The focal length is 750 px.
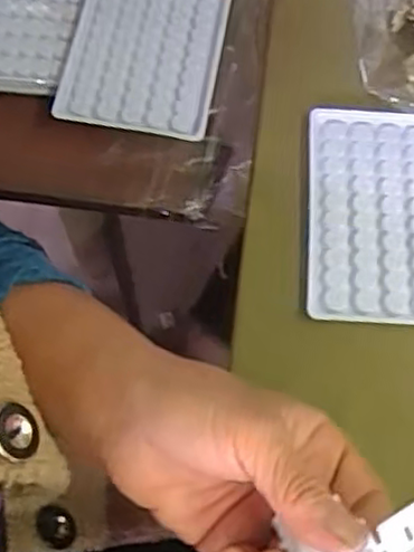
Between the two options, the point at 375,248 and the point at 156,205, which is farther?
the point at 156,205

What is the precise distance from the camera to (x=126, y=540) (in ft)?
1.51

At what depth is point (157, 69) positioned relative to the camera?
482mm

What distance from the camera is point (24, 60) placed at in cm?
48.5

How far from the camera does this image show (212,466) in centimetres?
29.7

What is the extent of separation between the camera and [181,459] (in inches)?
11.93

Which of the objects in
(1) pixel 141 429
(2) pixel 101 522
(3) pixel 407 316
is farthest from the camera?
(2) pixel 101 522

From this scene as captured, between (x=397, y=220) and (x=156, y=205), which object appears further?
(x=156, y=205)

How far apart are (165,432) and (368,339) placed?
13.4cm

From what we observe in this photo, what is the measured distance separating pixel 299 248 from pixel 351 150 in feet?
0.22

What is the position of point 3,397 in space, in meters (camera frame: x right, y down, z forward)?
(-0.081, 0.048, 0.305)

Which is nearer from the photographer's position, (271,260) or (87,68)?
(271,260)

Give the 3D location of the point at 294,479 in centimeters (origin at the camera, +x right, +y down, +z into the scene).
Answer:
(3.3, 7.6, 28.4)

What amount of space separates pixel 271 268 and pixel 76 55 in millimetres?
200

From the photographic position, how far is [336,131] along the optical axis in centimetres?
43.6

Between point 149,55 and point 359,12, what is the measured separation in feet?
0.53

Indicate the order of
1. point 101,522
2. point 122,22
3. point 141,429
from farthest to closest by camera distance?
point 122,22
point 101,522
point 141,429

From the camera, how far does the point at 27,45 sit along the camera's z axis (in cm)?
49.1

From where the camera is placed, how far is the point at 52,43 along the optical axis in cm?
49.2

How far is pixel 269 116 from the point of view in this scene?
44.6 centimetres

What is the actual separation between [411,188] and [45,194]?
0.733 ft

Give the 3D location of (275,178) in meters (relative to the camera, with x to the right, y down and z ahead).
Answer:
(0.039, -0.056, 0.427)

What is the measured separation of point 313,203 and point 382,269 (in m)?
0.05
